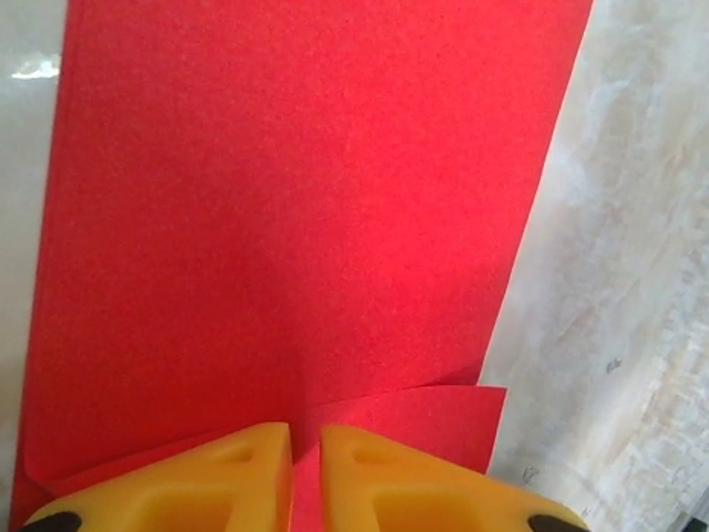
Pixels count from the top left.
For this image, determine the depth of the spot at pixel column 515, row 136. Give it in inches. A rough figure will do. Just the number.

5

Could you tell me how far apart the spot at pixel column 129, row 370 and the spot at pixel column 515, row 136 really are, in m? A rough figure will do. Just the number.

0.08

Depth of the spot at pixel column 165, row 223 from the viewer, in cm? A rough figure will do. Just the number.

7

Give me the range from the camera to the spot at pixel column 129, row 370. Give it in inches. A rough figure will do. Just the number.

3

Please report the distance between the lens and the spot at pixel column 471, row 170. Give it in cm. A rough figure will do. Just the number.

11

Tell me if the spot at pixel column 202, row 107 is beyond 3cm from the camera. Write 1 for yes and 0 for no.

1

